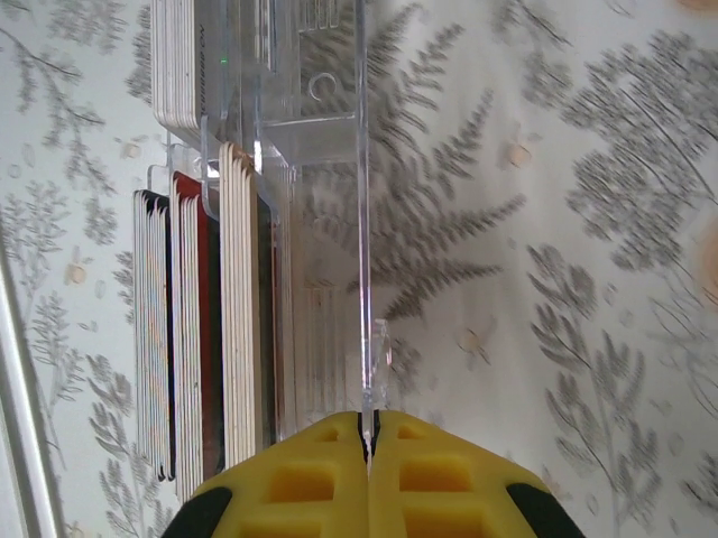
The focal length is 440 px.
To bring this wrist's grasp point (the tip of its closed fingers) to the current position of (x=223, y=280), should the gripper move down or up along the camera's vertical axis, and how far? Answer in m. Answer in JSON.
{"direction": "up", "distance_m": 0.033}

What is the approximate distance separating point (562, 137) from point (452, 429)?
120mm

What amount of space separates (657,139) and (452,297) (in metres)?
0.094

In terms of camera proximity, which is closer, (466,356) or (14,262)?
(466,356)

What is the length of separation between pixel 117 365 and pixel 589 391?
202mm

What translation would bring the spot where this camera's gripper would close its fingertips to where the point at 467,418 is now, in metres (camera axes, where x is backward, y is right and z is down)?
(-0.077, 0.040, 0.023)

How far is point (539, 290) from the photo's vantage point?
165 millimetres

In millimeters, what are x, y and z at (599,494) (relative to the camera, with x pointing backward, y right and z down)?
(-161, 88, 84)

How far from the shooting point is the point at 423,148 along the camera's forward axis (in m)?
0.174

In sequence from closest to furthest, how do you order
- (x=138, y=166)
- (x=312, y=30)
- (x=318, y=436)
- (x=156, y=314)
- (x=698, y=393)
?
(x=318, y=436) < (x=156, y=314) < (x=698, y=393) < (x=312, y=30) < (x=138, y=166)

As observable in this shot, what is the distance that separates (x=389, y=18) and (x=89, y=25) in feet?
0.472

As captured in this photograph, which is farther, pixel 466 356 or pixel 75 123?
pixel 75 123

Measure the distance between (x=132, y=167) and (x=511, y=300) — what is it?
0.577 ft

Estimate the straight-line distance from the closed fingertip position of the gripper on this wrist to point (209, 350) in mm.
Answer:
43

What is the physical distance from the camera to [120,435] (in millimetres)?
201

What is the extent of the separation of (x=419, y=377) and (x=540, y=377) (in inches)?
1.80

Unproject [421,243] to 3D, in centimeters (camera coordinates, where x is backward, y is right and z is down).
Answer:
(-17.4, 2.3, -1.0)

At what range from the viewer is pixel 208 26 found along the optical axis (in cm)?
11.1

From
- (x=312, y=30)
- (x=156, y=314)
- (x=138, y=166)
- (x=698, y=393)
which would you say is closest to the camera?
(x=156, y=314)

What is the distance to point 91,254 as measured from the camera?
20.4cm

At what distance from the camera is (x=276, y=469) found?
0.069 metres

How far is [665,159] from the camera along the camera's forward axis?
0.157m

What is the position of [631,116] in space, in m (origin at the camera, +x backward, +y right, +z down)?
(-0.159, 0.099, -0.056)

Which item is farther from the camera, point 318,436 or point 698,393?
point 698,393

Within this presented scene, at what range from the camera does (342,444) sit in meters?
0.076

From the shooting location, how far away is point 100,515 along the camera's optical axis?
0.203 meters

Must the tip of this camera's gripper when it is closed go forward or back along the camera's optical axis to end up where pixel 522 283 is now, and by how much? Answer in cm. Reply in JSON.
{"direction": "forward", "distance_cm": 7.3}
